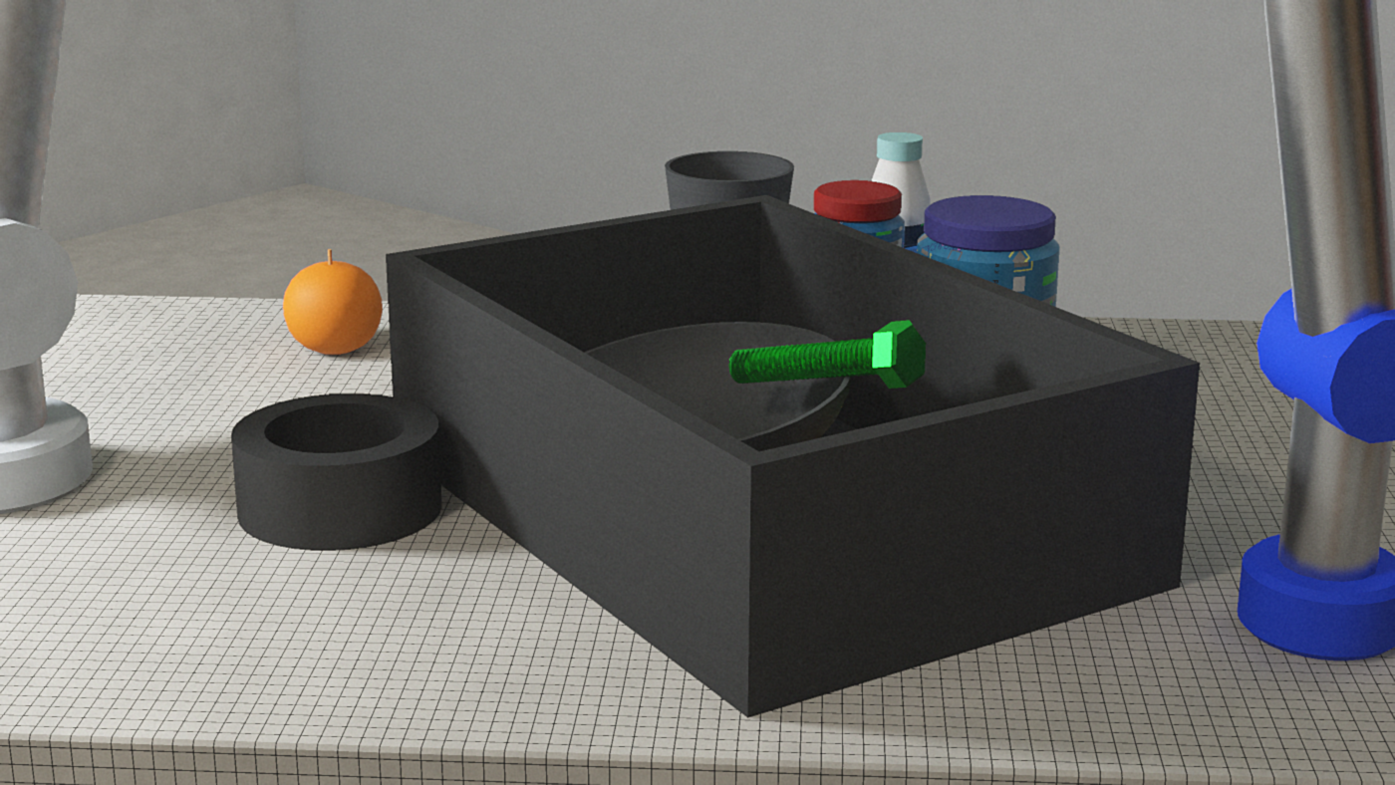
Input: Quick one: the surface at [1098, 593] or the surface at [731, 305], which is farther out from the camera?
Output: The surface at [731, 305]
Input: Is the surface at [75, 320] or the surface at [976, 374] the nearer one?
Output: The surface at [976, 374]
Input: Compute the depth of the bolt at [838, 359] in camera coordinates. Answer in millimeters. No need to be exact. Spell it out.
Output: One thousand one hundred twenty-four millimetres
